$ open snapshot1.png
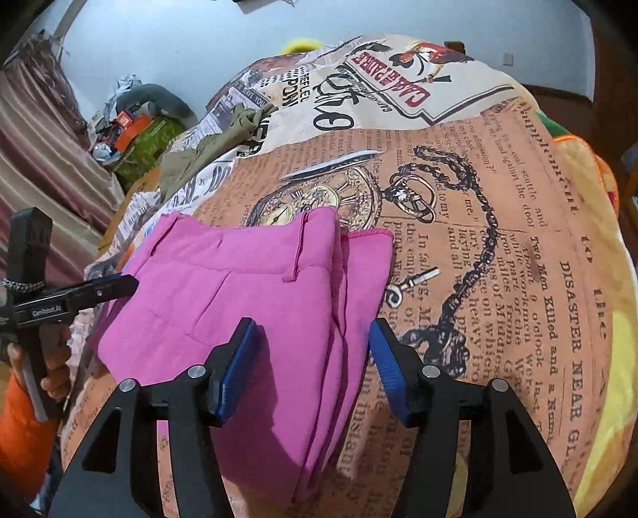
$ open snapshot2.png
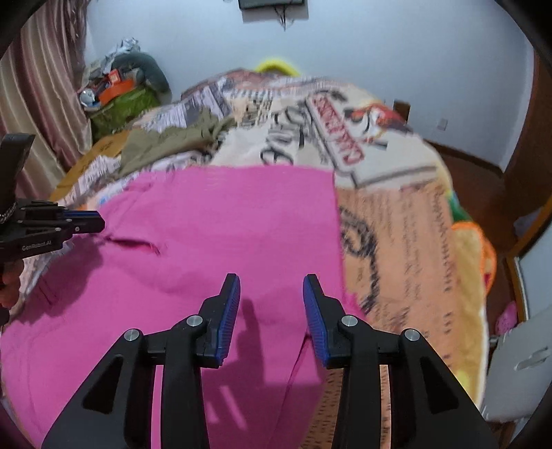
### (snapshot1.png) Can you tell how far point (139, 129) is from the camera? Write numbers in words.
One hundred eleven centimetres

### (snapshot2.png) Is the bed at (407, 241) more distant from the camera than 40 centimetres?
No

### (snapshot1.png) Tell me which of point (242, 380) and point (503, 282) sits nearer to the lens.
Point (242, 380)

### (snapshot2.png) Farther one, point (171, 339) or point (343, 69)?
Point (343, 69)

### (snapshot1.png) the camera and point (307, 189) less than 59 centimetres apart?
Yes

